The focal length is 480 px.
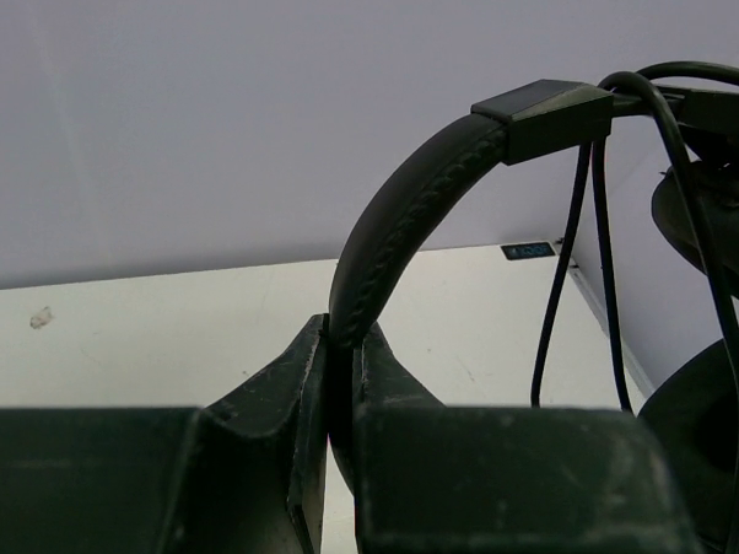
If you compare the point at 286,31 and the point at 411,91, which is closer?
the point at 286,31

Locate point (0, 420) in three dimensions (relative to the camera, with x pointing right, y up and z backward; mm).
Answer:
(-26, -10, -33)

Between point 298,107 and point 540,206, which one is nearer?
point 298,107

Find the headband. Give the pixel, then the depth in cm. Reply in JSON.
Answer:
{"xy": [404, 210], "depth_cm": 11.5}

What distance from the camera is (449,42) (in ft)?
1.70

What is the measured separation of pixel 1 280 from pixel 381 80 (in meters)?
0.55

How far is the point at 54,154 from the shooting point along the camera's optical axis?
0.49 metres

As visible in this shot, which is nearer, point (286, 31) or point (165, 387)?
point (286, 31)

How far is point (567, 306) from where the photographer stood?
32.51 inches

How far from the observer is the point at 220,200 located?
2.009 ft

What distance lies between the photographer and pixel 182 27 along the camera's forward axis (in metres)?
0.43

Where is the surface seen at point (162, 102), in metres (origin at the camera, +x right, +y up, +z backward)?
(-0.210, 0.177, -0.483)

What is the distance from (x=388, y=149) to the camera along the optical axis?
2.040 ft

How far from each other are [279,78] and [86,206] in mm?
278

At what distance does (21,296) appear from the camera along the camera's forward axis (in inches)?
24.11

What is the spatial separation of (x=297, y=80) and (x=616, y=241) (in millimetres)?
638

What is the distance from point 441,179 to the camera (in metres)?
0.11

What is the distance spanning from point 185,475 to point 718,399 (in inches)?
7.50
